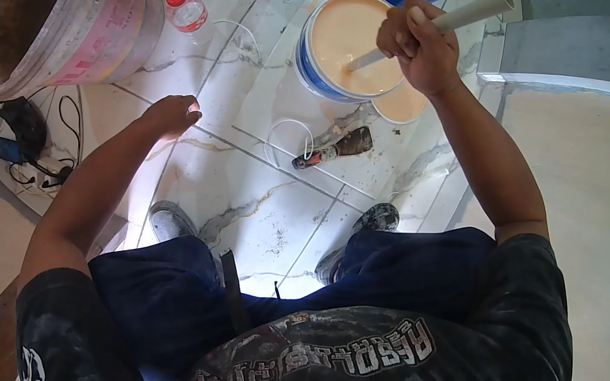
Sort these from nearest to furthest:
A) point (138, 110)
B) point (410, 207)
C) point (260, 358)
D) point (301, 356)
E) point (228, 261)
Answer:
point (301, 356), point (260, 358), point (228, 261), point (138, 110), point (410, 207)

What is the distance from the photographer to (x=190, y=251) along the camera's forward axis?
0.48 metres

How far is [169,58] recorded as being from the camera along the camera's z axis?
1.606 ft

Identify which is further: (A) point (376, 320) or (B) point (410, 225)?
(B) point (410, 225)

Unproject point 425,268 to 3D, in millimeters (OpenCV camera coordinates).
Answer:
(164, 106, 327)

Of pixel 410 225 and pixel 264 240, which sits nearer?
pixel 264 240

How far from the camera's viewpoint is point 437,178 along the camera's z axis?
72.1cm

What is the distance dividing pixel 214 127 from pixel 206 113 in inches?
1.43

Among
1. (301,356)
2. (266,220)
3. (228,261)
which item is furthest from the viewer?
(266,220)

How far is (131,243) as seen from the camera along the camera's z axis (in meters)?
0.62

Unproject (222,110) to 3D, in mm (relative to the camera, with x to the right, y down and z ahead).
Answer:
(-181, -175, 555)

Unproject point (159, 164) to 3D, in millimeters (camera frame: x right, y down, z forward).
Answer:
(-340, -61, 560)

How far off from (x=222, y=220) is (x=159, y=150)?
22.9 cm

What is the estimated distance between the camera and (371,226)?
0.67 m

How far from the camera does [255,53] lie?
1.723 feet

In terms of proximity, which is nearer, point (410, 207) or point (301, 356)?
point (301, 356)

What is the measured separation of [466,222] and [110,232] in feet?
2.90

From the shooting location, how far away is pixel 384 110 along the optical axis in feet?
2.01

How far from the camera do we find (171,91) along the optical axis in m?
0.52

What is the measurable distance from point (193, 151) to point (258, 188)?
0.580 feet

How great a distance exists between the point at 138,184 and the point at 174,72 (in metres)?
0.28

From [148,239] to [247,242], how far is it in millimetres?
274

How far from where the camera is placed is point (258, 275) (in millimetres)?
705
